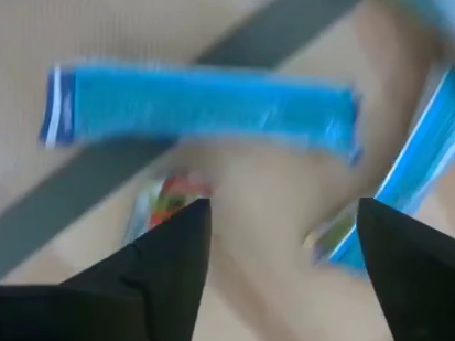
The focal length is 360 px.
From the end effector fingertips to the tan bar @ (163, 195) it is 70 millimetres.
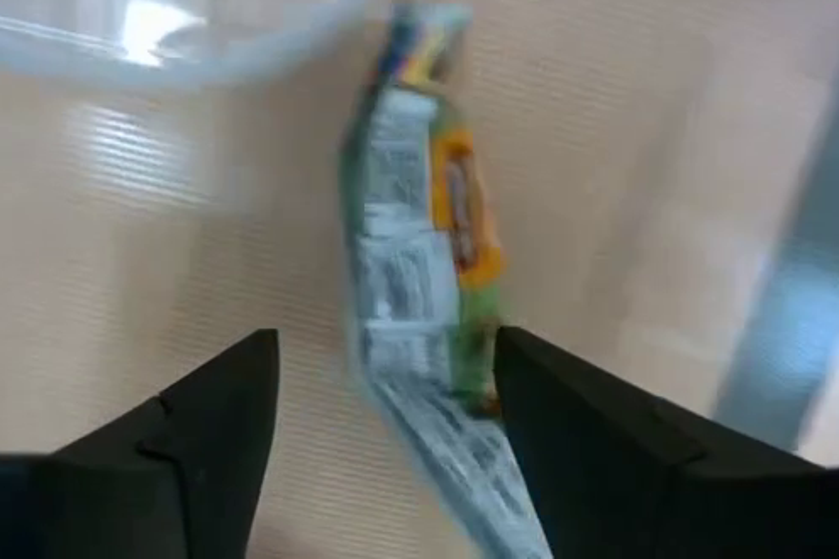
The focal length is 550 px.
From the end effector fingertips to the brown granola bar @ (421, 288) it is 15 millimetres.
